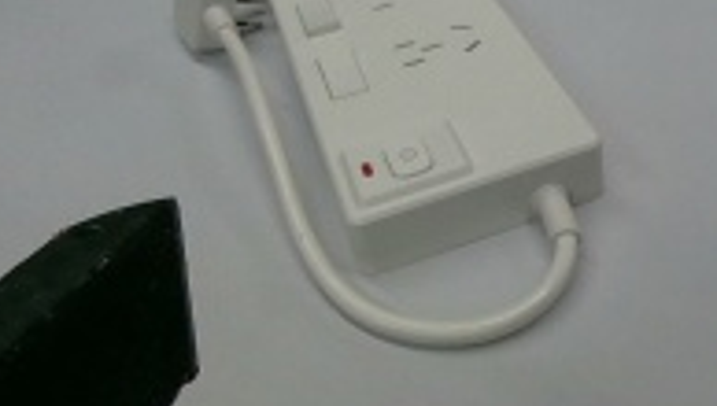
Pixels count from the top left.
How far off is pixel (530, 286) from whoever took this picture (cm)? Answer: 24.5 cm
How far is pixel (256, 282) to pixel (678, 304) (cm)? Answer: 13.3 cm
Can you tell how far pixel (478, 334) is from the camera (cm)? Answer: 23.1 cm
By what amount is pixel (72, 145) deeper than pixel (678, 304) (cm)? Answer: 11.7 cm
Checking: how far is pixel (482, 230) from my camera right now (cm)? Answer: 26.0 cm
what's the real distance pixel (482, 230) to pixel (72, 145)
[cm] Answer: 17.9 cm
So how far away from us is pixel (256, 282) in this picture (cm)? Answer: 27.0 cm
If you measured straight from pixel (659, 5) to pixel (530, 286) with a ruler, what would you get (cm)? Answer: 16.6 cm
